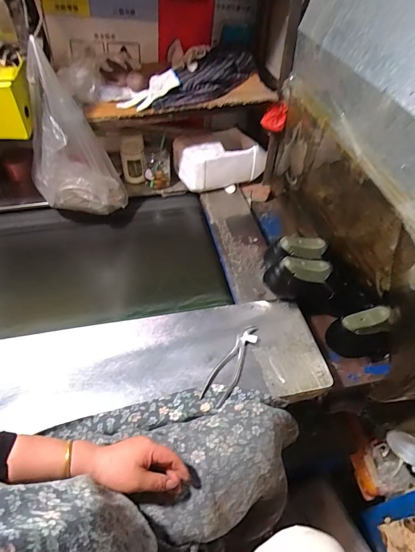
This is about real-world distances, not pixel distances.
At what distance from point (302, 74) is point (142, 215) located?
1.858ft

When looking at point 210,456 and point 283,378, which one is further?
point 283,378

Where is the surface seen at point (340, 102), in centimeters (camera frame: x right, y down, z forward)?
(26.9, -35.0, 71.2)

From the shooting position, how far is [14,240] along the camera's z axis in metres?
1.001

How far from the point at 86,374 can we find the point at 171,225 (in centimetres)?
50.9

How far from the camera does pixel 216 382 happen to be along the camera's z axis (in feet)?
2.222

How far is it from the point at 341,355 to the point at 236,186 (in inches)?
23.91

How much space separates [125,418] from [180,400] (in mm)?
101

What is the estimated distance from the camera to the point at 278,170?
1.096m

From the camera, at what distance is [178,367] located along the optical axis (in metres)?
0.696

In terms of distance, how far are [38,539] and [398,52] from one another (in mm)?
769

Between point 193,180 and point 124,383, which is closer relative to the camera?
point 124,383

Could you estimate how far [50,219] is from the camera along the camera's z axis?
40.33 inches

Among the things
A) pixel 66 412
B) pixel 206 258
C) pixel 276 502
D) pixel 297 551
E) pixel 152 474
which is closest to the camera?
pixel 152 474

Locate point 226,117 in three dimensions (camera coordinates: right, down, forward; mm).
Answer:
(63, -537, 1196)

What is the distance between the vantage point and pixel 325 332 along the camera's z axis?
82.9cm

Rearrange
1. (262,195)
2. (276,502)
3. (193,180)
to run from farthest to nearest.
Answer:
(262,195)
(193,180)
(276,502)

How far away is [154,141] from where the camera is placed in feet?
3.806

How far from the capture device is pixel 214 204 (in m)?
1.129

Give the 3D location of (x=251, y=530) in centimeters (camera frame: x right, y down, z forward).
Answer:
(9.4, 54.4, 75.2)

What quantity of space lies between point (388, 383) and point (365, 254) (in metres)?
0.336

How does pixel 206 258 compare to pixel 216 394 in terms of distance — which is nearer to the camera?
pixel 216 394

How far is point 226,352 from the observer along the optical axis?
71.3 centimetres
